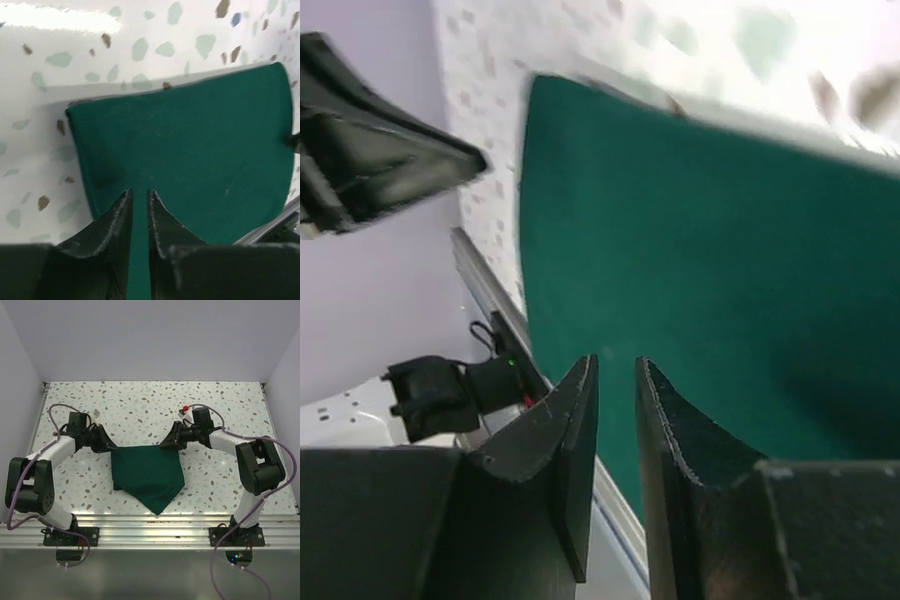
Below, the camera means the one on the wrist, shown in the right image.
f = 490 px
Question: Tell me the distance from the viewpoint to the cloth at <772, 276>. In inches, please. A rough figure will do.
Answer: 7 inches

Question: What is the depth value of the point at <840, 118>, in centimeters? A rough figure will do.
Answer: 16 centimeters

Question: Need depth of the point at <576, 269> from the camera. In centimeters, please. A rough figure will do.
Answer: 26 centimeters

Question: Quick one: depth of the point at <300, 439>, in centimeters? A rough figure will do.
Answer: 47 centimeters

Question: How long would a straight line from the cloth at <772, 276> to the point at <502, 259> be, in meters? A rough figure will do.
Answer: 0.44 meters

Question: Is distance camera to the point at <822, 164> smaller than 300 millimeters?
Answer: Yep

